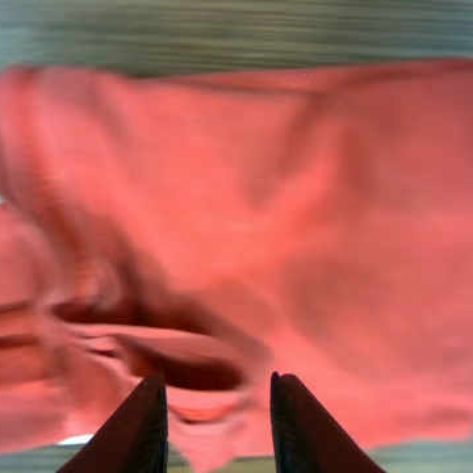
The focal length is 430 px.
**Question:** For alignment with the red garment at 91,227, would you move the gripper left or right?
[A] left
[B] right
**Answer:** A

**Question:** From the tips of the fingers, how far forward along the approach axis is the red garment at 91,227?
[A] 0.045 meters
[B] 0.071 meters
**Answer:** B

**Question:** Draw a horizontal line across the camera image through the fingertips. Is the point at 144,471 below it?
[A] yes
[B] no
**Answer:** A

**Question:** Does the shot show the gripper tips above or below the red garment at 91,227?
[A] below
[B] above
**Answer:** A

